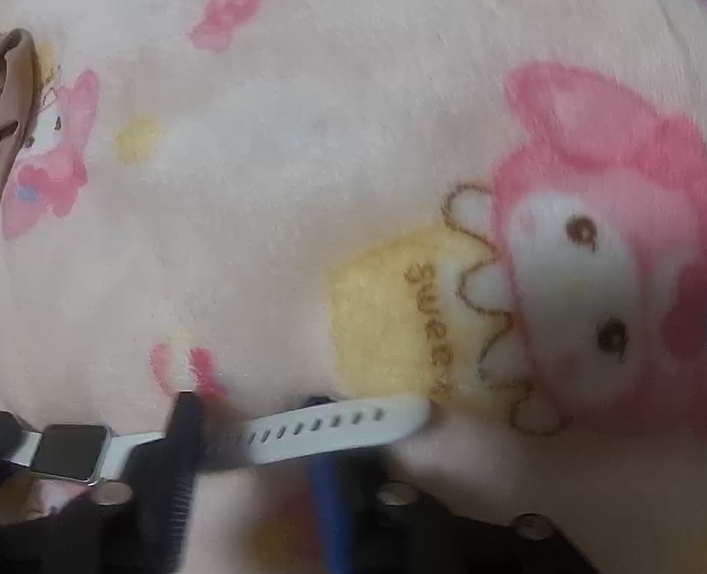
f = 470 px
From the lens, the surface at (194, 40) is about 12.5 cm away.
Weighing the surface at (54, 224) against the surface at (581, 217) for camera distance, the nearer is the surface at (581, 217).
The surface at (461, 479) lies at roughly 8.7 cm from the camera.
